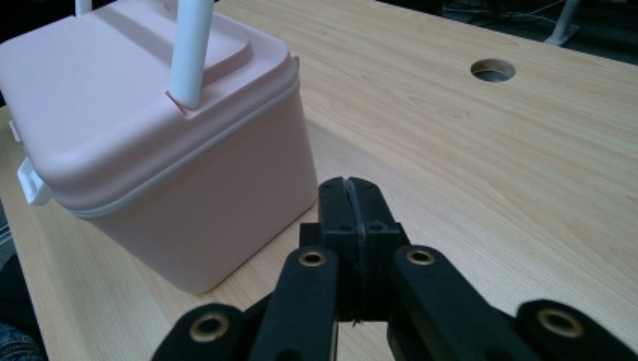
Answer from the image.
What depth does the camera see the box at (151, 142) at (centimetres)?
16.5 cm.
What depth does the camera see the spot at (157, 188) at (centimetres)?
17.7 cm.
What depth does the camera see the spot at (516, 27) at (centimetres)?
156.8 cm.
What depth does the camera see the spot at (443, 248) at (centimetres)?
25.9 cm.
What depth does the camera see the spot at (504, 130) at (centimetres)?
32.9 cm.
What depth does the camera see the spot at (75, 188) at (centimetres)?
15.5 cm.
